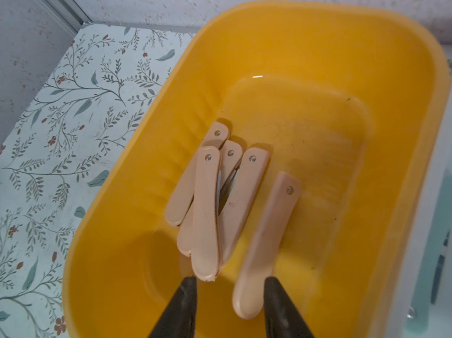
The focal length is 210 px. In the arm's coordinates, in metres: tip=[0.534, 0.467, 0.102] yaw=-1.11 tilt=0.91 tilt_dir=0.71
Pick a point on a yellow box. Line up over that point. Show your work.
Yellow box: at (256, 12)
Where the gripper would land: (257, 282)
Gap right in the picture ≈ 0.020 m
Gap up in the picture ≈ 0.180 m
Picture right, in the arm's axes = (cos(yaw), sin(yaw)) = (cos(-1.11), sin(-1.11)) = (0.445, -0.896)
Picture up, in the arm's axes = (-sin(yaw), cos(yaw)) = (0.896, 0.445)
Move = gap right * picture right + gap up * picture up = 0.020 * (0.445, -0.896) + 0.180 * (0.896, 0.445) = (0.170, 0.062) m
New position = tip + move = (0.534, 0.467) + (0.170, 0.062) = (0.704, 0.529) m
Distance to move = sqrt(0.170^2 + 0.062^2) = 0.181 m
Lined up before moving (within 0.02 m)? 0.181 >= 0.02, so no
